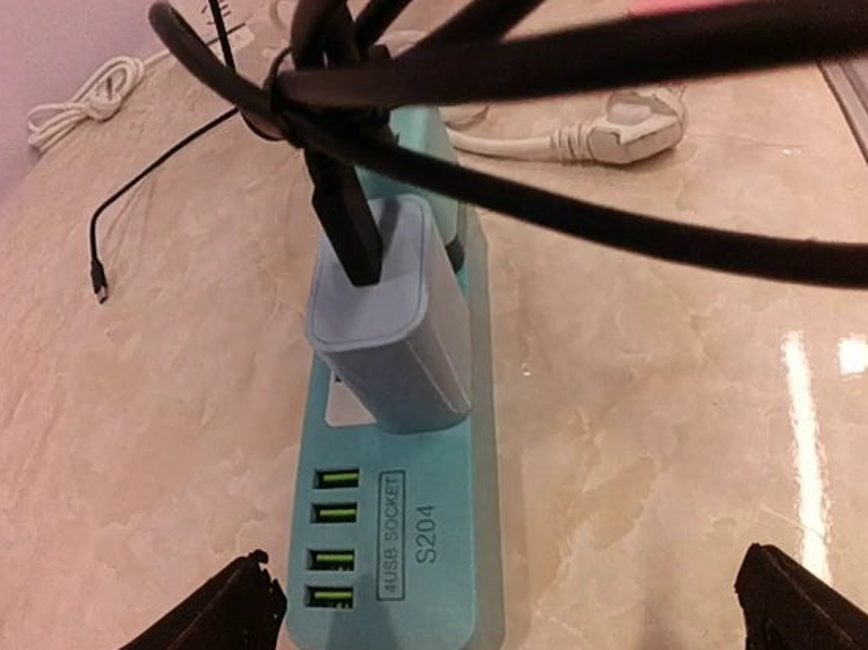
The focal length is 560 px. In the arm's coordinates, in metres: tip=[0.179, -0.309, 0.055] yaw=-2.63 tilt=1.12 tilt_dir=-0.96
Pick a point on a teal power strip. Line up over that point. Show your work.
Teal power strip: pixel (395, 560)
Going straight down, the gripper lands at: (546, 616)
Offset right in the picture ~ -0.030 m
Offset up in the picture ~ 0.011 m
Picture right, in the arm's axes = (cos(yaw), sin(yaw)) = (cos(-2.63), sin(-2.63)) = (-0.872, -0.490)
Picture up, in the arm's axes = (-sin(yaw), cos(yaw)) = (0.490, -0.872)
Move = offset right * picture right + offset up * picture up = -0.030 * (-0.872, -0.490) + 0.011 * (0.490, -0.872) = (0.032, 0.005) m
Goal = tip + move = (0.179, -0.309) + (0.032, 0.005) = (0.211, -0.304) m
Length of the move = sqrt(0.032**2 + 0.005**2) = 0.032 m
Lined up before moving (within 0.02 m)? 0.032 >= 0.02, so no
